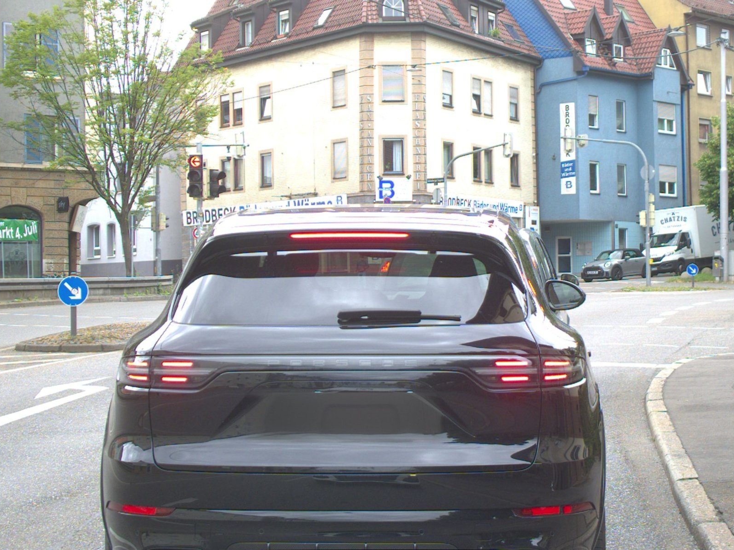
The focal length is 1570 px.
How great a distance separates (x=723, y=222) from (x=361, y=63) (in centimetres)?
2015

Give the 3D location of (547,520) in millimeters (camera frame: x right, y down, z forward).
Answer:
(642, 865, 5573)

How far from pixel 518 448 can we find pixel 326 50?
67.3 meters

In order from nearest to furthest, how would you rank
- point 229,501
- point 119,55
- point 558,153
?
point 229,501
point 119,55
point 558,153

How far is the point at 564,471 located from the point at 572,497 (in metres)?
0.12

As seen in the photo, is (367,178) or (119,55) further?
(367,178)

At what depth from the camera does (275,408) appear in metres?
5.54

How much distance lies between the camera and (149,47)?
168 ft

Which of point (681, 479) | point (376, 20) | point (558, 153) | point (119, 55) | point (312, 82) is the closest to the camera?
point (681, 479)

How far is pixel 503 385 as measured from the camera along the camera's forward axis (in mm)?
5607

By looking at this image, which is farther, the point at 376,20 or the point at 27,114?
the point at 376,20

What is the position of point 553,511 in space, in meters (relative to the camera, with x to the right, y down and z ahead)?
(0.65, 0.83, 5.53)

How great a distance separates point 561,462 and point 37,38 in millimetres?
48082

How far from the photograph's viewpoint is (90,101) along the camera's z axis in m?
58.0

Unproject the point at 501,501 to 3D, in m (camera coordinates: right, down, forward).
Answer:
(0.47, 0.79, 5.54)

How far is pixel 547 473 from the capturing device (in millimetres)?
5564

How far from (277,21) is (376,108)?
32.6 feet

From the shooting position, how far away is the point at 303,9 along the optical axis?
73815 millimetres

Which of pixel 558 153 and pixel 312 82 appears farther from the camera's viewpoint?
pixel 558 153

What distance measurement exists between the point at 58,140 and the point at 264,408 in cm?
4895

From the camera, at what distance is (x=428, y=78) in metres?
69.1

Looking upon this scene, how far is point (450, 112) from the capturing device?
230 ft

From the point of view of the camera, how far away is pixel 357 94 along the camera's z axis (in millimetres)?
70323
